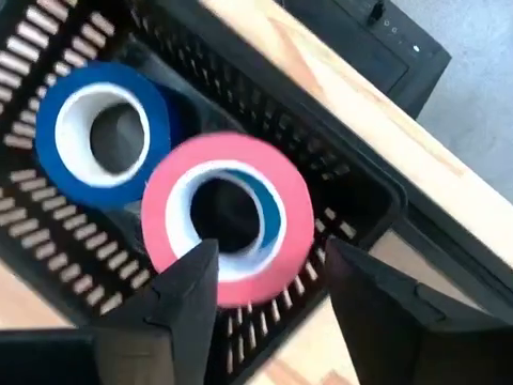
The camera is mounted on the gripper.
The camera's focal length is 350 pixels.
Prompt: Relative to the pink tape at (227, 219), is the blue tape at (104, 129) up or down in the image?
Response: Up

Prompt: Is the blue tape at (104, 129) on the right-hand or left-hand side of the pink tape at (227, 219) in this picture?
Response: Left

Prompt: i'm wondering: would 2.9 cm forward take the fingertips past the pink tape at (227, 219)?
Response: No

